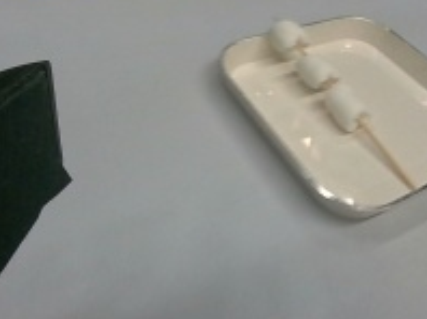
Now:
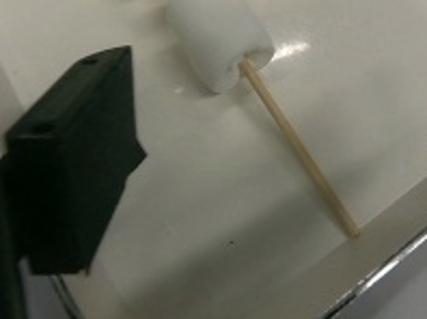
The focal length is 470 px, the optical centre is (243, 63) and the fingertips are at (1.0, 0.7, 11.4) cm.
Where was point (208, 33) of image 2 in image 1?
[345, 105]
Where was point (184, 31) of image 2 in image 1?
[334, 105]
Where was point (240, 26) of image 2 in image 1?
[357, 104]
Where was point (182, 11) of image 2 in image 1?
[333, 97]
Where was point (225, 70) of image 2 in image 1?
[352, 121]
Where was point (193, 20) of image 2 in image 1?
[338, 100]
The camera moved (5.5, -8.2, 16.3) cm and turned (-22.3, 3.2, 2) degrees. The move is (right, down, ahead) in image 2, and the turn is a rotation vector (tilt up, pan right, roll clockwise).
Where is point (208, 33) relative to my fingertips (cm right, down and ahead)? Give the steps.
Same point in image 1: (345, 105)
Lens distortion: small
With the camera's turn undone = (345, 105) rotated by (22.3, -3.2, -2) degrees = (319, -85)
Disparity in y = -85 - 33 = -118 px
Pixels from centre = -85 - 63 = -148 px
Depth = (focal length * move down - pixels from centre * move ahead) / disparity = (470 * (-8.2) - (-148) * 16.3) / (-118) = (-3854 - (-2412.4)) / (-118) = -1441.6 / (-118) = 12.2 cm
Right of the camera = (x - centre x) * depth / focal length = (208 - 243) * 12.2 / 470 = -0.9 cm
Down from the camera = (y - centre y) * depth / focal length = (33 - 63) * 12.2 / 470 = -0.8 cm
From the fingertips = (right, down, depth) - fingertips = (-0.9, -0.8, 12.2) - (1.0, 0.7, 11.4) = (-1.9, -1.5, 0.8) cm
Between the fingers? maybe
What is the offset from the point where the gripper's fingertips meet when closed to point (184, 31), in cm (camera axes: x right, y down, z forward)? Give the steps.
Same point in image 1: (334, 105)
Lens distortion: small
With the camera's turn undone = (334, 105) rotated by (22.3, -3.2, -2) degrees = (308, -85)
Disparity in x = 308 - 184 = 124 px
Pixels from centre = 308 - 243 = 65 px
Depth = (focal length * move right - pixels from centre * move ahead) / disparity = (470 * 5.5 - 65 * 16.3) / 124 = (2585 - 1059.5) / 124 = 1525.5 / 124 = 12.3 cm
Right of the camera = (x - centre x) * depth / focal length = (184 - 243) * 12.3 / 470 = -1.5 cm
Down from the camera = (y - centre y) * depth / focal length = (31 - 63) * 12.3 / 470 = -0.8 cm
From the fingertips = (right, down, depth) - fingertips = (-1.5, -0.8, 12.3) - (1.0, 0.7, 11.4) = (-2.5, -1.5, 0.9) cm
Between the fingers? maybe
